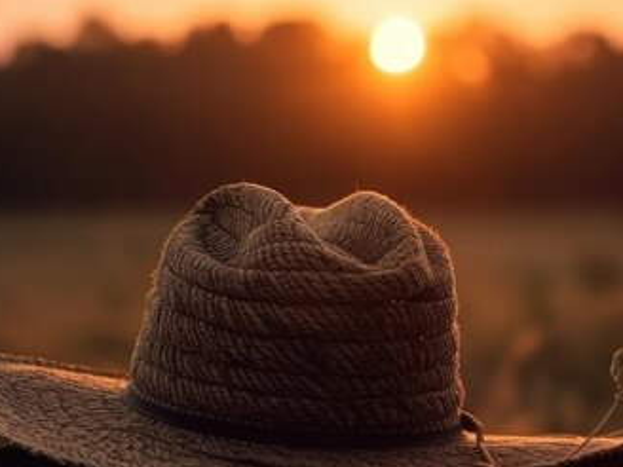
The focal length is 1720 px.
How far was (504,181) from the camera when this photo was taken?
36654 mm

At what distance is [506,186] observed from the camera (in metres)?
36.7

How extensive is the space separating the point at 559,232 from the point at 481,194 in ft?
23.7

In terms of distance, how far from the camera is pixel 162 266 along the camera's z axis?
232cm

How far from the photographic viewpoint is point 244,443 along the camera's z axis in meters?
2.15

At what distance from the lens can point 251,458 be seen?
2.08 m

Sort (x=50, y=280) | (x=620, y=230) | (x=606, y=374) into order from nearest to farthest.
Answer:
(x=606, y=374), (x=50, y=280), (x=620, y=230)

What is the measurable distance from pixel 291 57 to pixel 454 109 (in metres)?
3.54

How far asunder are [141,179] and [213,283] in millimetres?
34940

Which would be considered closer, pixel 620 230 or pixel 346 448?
pixel 346 448

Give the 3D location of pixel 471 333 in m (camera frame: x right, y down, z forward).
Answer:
(0.84, 0.52, 8.94)

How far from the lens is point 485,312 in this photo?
31.6 feet

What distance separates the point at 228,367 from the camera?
85.1 inches

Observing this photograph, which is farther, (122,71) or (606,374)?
(122,71)

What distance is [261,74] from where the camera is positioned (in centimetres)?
3522

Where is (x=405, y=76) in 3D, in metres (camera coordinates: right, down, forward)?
(1.89, -3.15, 34.49)

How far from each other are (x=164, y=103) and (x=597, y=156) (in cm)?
950

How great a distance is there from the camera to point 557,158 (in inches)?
1459

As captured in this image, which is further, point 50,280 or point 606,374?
point 50,280

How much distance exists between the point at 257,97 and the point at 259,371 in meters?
32.5

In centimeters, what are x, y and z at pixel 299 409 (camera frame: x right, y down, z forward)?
(-2, 22, 214)

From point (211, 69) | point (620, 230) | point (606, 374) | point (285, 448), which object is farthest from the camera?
point (211, 69)

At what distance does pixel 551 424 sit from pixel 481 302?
4.09 metres
